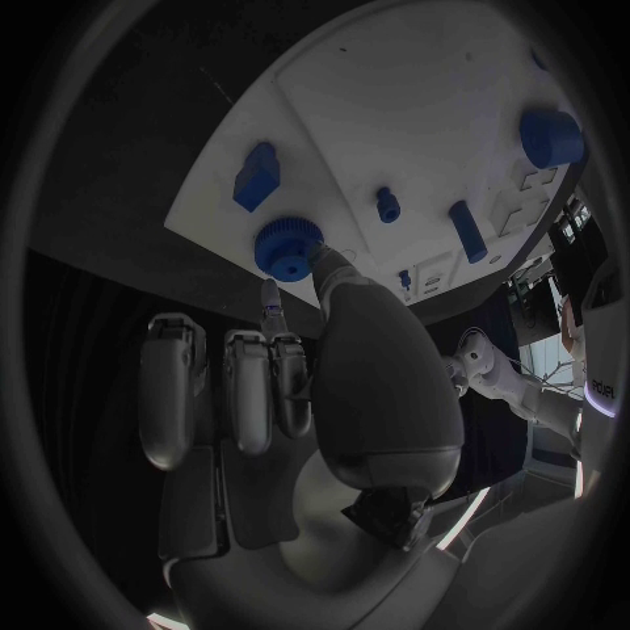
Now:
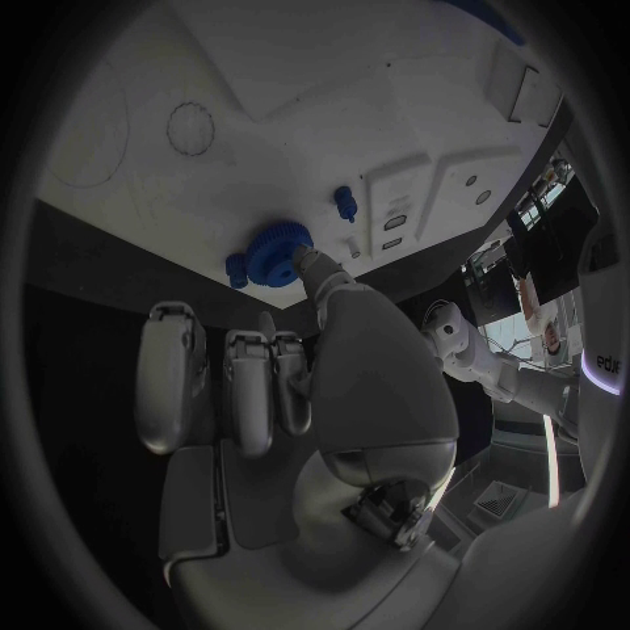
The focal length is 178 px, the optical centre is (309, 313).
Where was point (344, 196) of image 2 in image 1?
moved
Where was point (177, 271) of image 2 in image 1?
[303, 304]
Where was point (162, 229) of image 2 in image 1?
[309, 287]
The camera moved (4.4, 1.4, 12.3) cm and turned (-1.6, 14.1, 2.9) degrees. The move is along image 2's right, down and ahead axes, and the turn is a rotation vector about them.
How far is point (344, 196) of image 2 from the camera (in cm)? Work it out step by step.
In image 1: it moved, so can't triangulate
Depth ≈ 11.1 cm
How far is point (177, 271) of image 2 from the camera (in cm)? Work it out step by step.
In image 1: (303, 304)
Lens distortion: too large to triangulate
Depth ≈ 13.2 cm
